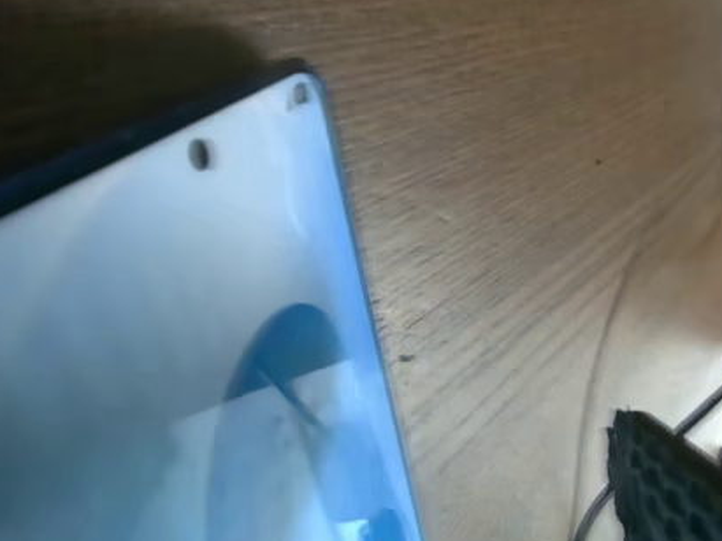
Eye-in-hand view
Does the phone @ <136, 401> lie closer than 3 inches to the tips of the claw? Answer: yes
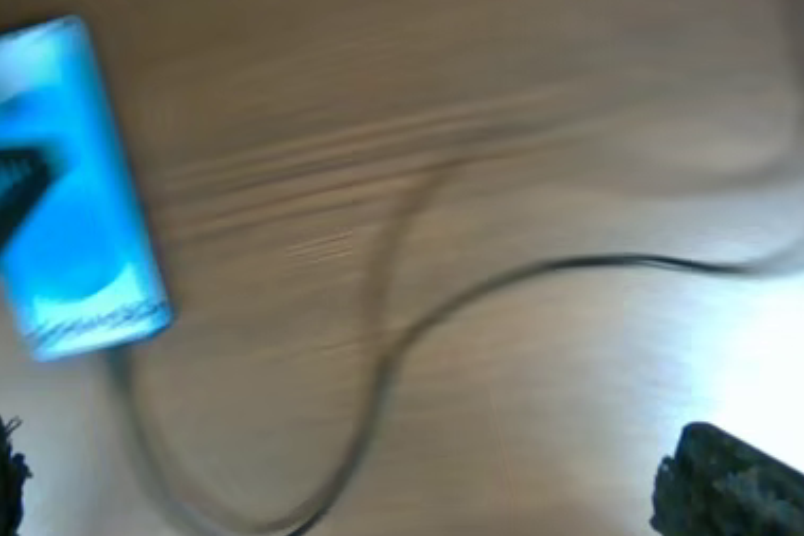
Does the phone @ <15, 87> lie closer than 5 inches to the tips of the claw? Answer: no
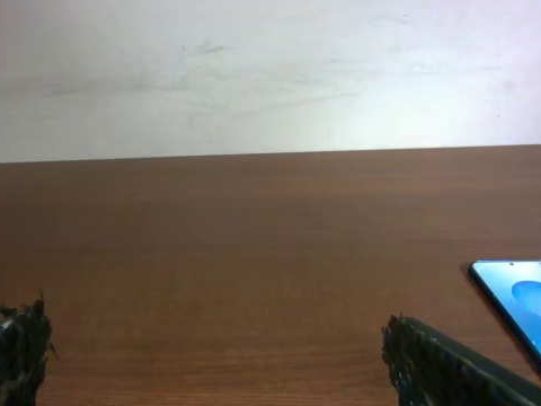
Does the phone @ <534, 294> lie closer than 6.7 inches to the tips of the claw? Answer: no
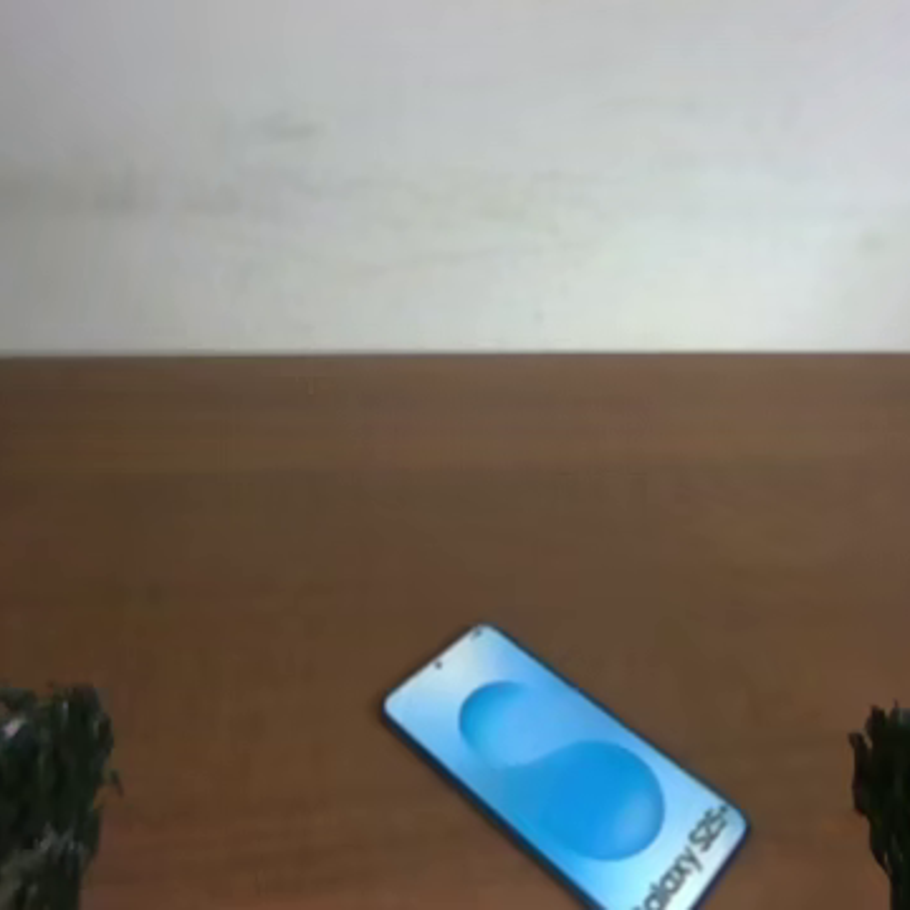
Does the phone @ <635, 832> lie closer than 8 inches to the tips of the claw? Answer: no
